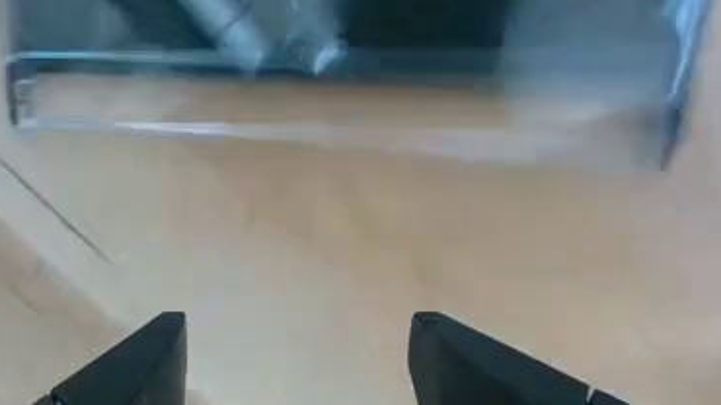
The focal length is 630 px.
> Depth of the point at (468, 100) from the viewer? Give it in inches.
Its depth is about 5 in.
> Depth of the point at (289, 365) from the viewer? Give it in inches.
Its depth is about 5 in.
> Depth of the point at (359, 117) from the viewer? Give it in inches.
Its depth is about 5 in.
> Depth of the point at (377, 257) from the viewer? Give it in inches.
Its depth is about 5 in.
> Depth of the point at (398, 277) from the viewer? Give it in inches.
Its depth is about 5 in.
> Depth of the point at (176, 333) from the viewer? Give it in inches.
Its depth is about 4 in.
